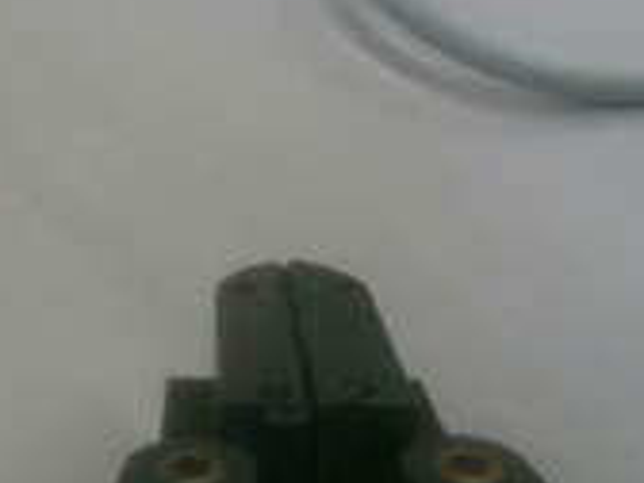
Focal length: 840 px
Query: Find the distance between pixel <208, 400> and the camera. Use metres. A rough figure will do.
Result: 0.09
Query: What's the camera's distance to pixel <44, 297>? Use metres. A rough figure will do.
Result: 0.15
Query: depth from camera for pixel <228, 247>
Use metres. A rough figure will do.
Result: 0.17
